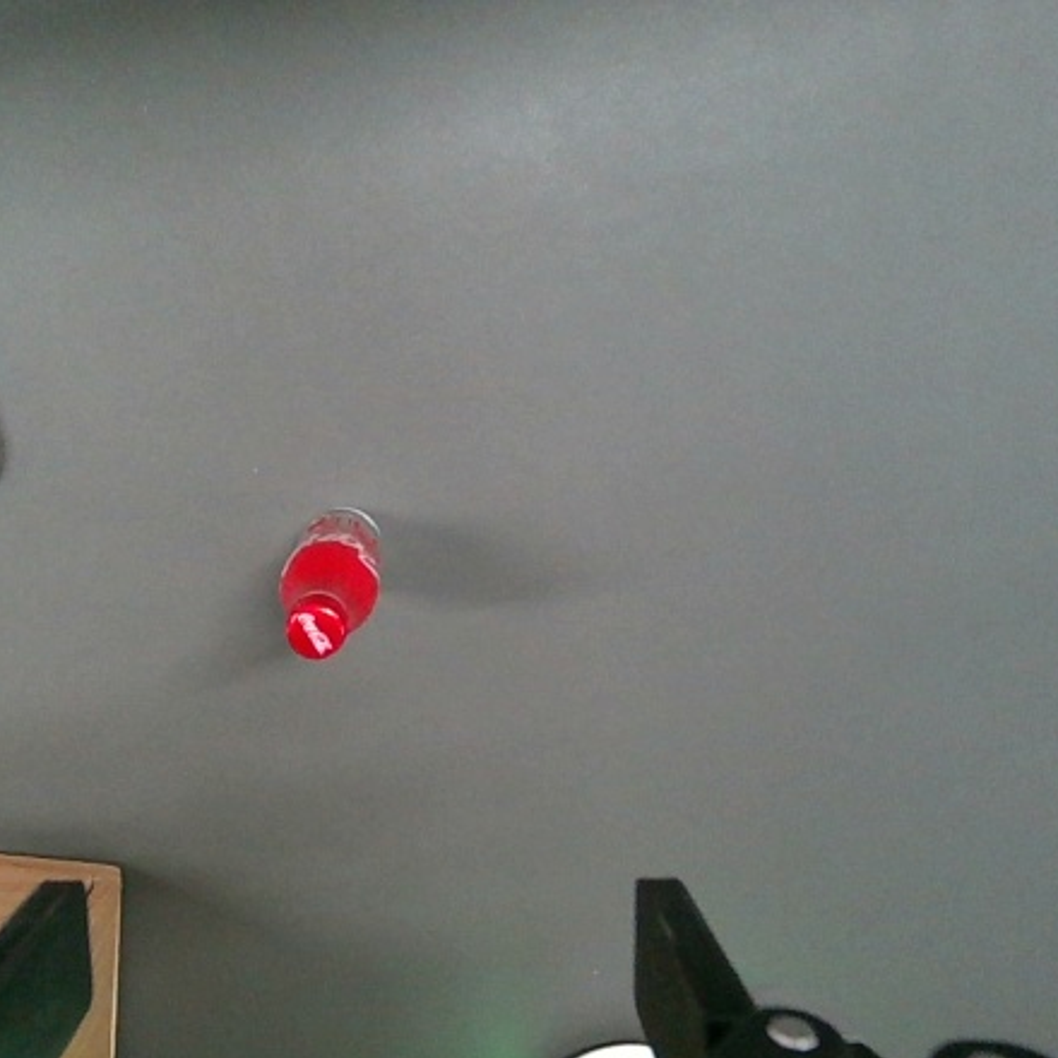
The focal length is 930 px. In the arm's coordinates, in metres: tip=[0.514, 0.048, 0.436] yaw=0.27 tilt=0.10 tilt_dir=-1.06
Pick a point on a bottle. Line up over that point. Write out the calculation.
Bottle: at (333, 566)
Where the gripper would land: (379, 503)
Error right in the picture ≈ -0.022 m
Error up in the picture ≈ -0.014 m
Picture right, in the arm's axes = (cos(yaw), sin(yaw)) = (cos(0.27), sin(0.27)) = (0.964, 0.267)
Picture up, in the arm's axes = (-sin(yaw), cos(yaw)) = (-0.267, 0.964)
Move = error right × picture right + error up × picture up = -0.022 × (0.964, 0.267) + (-0.014) × (-0.267, 0.964) = (-0.017, -0.019) m
New position = tip + move = (0.514, 0.048) + (-0.017, -0.019) = (0.497, 0.029) m
Length of the move = √((-0.017)² + (-0.019)²) = 0.025 m
Lined up before the move (within 0.02 m)? 0.025 ≥ 0.02, so no
